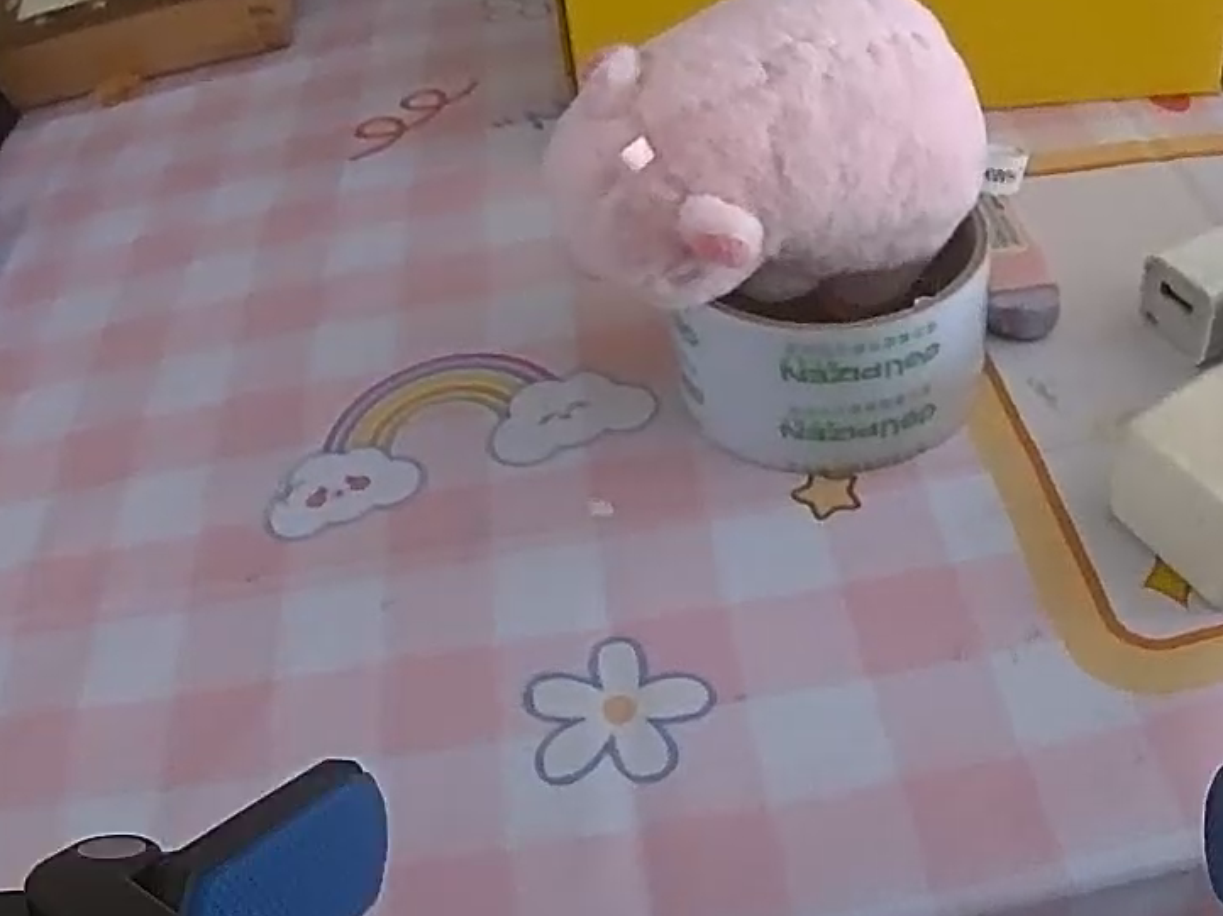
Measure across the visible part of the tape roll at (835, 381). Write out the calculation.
Physical span ~ 7.6 cm
Edge pixels: (692, 419), (986, 321)
Span in the image = sqrt((986 - 692)**2 + (419 - 321)**2) = 310 px
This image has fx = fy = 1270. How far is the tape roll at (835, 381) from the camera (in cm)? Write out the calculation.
Distance from the camera = focal length * physical span / span in the image = 1270 * 7.6 / 310 = 31.1 cm
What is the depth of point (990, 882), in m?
0.231
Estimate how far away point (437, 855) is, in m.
0.238
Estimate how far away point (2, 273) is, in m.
0.401
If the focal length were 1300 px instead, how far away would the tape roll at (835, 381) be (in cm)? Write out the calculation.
Distance from the camera = focal length * physical span / span in the image = 1300 * 7.6 / 310 = 31.9 cm
